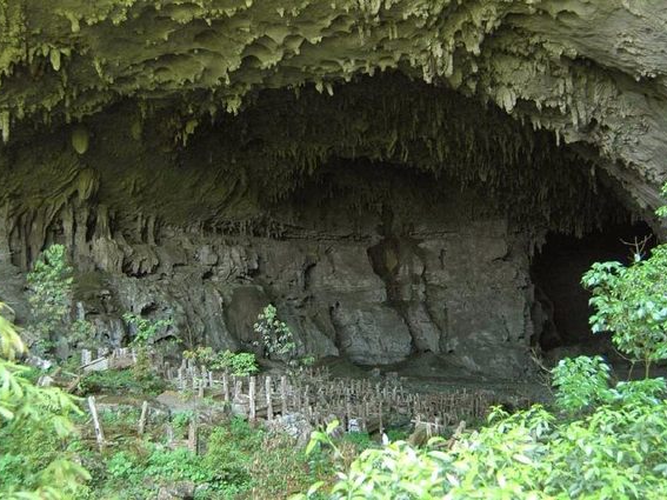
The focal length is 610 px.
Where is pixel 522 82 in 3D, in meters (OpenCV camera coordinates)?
(3.22, -2.84, 10.48)

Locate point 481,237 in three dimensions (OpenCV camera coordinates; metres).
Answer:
(4.93, -0.43, 20.50)

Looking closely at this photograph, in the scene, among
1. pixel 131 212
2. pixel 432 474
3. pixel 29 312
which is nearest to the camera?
pixel 432 474

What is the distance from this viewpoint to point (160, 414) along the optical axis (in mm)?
7816

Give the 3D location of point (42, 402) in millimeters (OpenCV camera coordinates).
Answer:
(-1327, 698, 2782)

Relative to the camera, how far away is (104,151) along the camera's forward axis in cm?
1419

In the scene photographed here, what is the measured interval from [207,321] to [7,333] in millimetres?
13705

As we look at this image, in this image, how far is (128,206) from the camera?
16.0 metres

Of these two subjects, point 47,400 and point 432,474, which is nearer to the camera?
point 432,474

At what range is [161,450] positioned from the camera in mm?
6649

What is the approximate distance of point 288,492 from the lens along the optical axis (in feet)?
19.9

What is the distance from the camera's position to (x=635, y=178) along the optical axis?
11.1 meters

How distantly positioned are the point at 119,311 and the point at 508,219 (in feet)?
41.2

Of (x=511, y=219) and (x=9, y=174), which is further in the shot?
(x=511, y=219)

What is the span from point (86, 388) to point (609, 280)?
7.06 metres

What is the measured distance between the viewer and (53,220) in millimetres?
14833

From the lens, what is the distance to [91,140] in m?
13.7

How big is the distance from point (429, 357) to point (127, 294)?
9.14 meters

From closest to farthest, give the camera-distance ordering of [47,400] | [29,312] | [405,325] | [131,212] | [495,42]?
[47,400] < [495,42] < [29,312] < [131,212] < [405,325]

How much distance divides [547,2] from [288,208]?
1150 centimetres

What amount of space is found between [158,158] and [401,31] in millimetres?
7713

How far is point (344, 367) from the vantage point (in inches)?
647

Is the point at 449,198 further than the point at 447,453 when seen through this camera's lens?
Yes
